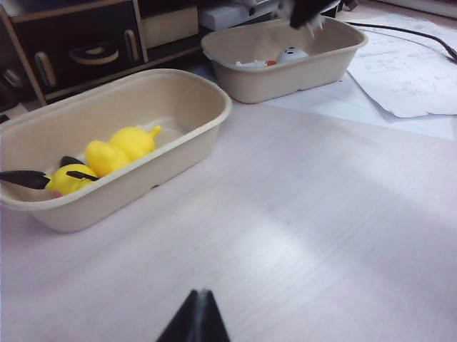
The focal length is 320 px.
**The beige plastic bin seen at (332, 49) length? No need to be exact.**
176 mm.

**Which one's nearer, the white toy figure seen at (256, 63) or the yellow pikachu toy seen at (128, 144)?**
The yellow pikachu toy.

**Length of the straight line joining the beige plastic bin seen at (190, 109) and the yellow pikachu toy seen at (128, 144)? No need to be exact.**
90 mm.

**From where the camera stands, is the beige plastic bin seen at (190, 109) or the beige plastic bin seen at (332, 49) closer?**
The beige plastic bin seen at (190, 109).

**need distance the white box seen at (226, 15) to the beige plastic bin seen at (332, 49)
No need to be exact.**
139 mm.

